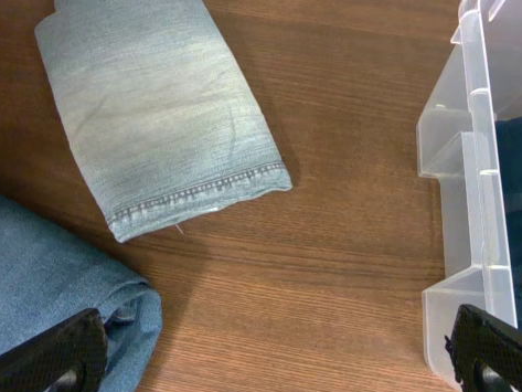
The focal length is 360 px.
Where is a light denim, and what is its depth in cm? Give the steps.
Location: (177, 156)
Edges: (66, 131), (240, 71)
Apparent size = sqrt((240 - 66)**2 + (131 - 71)**2) = 184 px
Actual size ~ 15.9 cm
Distance = focal length * actual size / apparent size = 360 * 15.9 / 184 = 31.1 cm
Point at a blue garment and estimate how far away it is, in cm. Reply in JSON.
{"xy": [18, 275], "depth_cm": 24.7}
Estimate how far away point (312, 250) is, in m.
0.31
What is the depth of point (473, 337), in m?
0.09
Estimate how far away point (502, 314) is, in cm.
16.8
